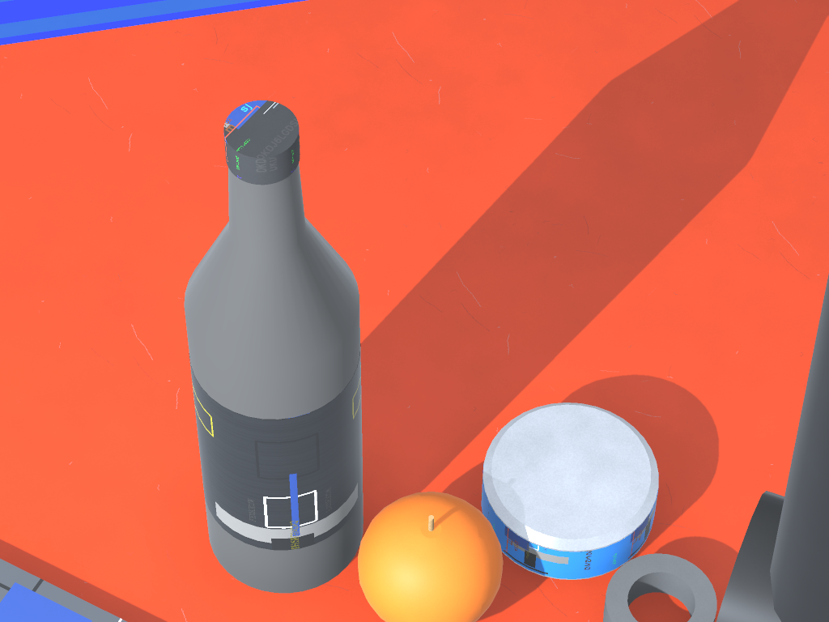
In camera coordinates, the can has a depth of 1.3 meters.
